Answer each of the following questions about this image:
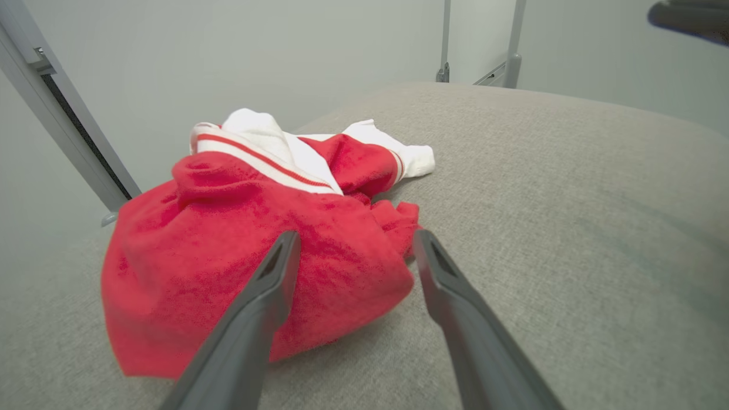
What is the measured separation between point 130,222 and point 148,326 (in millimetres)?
46

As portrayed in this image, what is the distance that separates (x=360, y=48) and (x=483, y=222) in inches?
27.20

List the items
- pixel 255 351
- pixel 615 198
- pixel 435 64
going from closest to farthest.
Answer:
pixel 255 351 < pixel 615 198 < pixel 435 64

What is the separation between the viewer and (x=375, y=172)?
195mm

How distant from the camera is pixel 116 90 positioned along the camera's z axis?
17.38 inches

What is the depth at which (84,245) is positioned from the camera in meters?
0.21

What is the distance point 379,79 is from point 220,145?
796mm

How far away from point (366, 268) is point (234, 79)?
58.9cm

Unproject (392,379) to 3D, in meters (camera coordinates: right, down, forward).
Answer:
(0.012, 0.079, 0.125)

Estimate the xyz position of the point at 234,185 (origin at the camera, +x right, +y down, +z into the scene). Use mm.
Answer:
(-54, -8, 118)

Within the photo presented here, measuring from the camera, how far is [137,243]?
111 millimetres

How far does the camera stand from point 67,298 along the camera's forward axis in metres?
0.17

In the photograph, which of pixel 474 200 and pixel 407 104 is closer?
pixel 474 200

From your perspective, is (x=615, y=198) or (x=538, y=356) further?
(x=615, y=198)

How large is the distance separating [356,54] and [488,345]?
81.1 cm

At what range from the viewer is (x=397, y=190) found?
0.24 m

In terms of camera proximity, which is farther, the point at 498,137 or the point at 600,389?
the point at 498,137

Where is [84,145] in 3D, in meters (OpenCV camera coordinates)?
(-0.451, -0.096, 0.442)

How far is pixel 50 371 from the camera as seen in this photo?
0.417 ft

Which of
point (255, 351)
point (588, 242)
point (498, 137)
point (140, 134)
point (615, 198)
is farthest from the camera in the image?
point (140, 134)

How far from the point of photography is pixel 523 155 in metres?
0.29

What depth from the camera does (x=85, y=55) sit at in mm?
399

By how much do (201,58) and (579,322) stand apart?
25.05 inches
